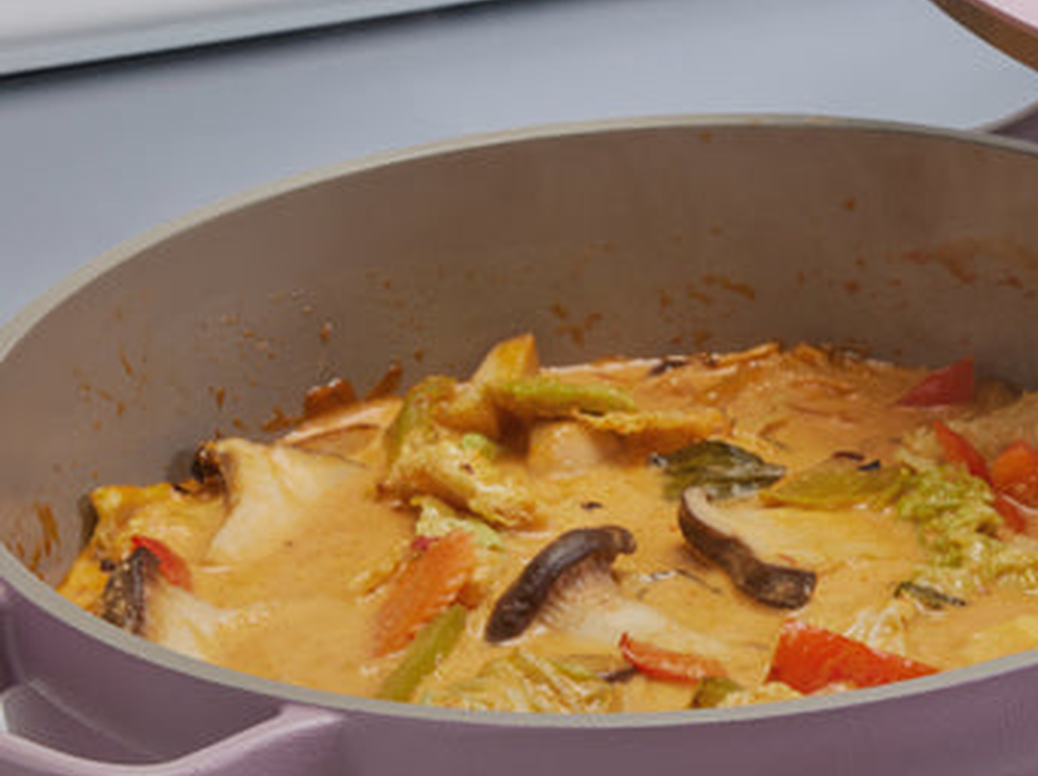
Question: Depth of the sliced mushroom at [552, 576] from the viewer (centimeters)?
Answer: 86.4

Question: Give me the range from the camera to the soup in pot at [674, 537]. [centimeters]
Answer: 90.8

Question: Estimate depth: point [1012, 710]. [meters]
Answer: 0.738

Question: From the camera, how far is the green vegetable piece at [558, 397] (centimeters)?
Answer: 93.7

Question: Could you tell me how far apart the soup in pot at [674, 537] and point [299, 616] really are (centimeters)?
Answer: 8.3

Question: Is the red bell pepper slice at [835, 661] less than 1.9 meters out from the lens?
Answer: yes

